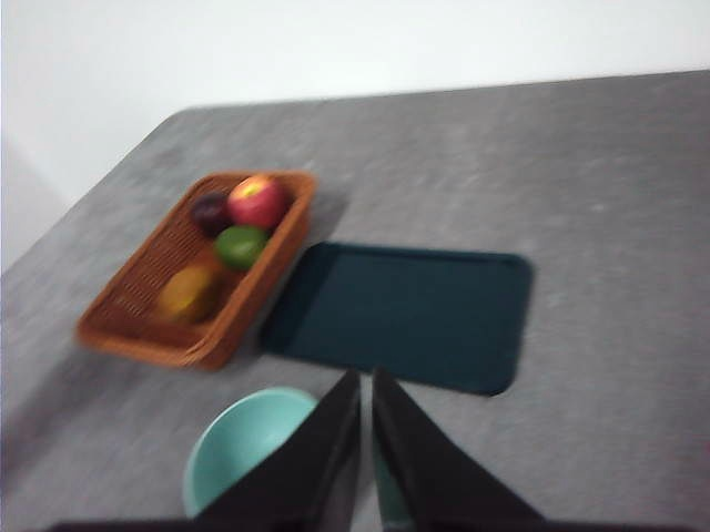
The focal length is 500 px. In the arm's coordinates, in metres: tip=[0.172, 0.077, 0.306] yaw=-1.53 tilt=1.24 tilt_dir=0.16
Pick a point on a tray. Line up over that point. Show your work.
Tray: at (416, 316)
Where the gripper would land: below the picture
Error right in the picture ≈ -0.033 m
Error up in the picture ≈ 0.267 m
Picture right, in the arm's axes = (cos(yaw), sin(yaw)) = (cos(-1.53), sin(-1.53)) = (0.041, -0.999)
Picture up, in the arm's axes = (-sin(yaw), cos(yaw)) = (0.999, 0.041)
Move = error right × picture right + error up × picture up = -0.033 × (0.041, -0.999) + 0.267 × (0.999, 0.041) = (0.265, 0.044) m
Goal = tip + move = (0.172, 0.077) + (0.265, 0.044) = (0.437, 0.121) m
Distance to move = √(0.265² + 0.044²) = 0.269 m
Lined up already (within 0.02 m)? 0.269 ≥ 0.02, so no
